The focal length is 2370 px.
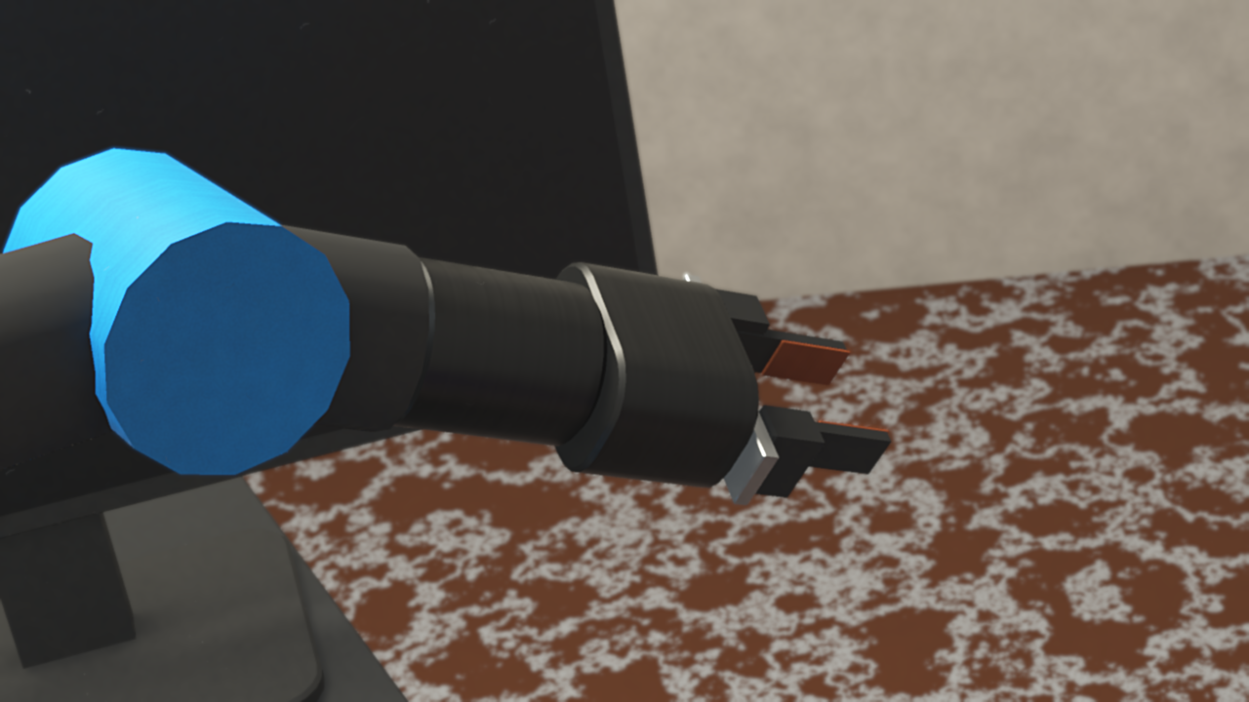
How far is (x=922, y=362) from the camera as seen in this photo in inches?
118.88

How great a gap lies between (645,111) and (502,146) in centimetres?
206.6

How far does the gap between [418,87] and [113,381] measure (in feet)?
1.400

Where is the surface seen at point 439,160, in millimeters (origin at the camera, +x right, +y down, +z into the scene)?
(-84, -86, 1072)

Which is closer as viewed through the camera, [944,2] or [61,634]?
[61,634]

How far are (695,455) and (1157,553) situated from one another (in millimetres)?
1897

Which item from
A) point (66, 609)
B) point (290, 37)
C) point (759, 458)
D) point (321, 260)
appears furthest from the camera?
point (66, 609)

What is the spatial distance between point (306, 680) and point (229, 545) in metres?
0.141

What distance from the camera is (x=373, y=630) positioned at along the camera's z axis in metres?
2.660

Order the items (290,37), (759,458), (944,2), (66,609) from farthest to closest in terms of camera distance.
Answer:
1. (944,2)
2. (66,609)
3. (290,37)
4. (759,458)

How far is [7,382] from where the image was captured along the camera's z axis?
63.9 centimetres

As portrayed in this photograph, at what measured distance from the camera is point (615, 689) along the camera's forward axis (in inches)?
98.01

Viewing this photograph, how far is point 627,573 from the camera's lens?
268.4 centimetres

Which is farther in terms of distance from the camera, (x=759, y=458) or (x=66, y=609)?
(x=66, y=609)

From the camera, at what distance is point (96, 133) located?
1026mm

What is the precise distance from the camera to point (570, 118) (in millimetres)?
1079

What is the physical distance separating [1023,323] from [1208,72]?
397 mm

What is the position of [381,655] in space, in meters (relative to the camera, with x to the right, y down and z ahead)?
(-0.269, 0.337, 2.613)

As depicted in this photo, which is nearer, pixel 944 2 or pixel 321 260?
pixel 321 260

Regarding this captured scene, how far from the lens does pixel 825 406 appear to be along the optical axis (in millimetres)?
2957

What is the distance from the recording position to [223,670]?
1.110 metres

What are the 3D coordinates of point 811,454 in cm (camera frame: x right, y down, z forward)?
(6.1, 3.4, 77.2)

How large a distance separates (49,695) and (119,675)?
0.033 meters
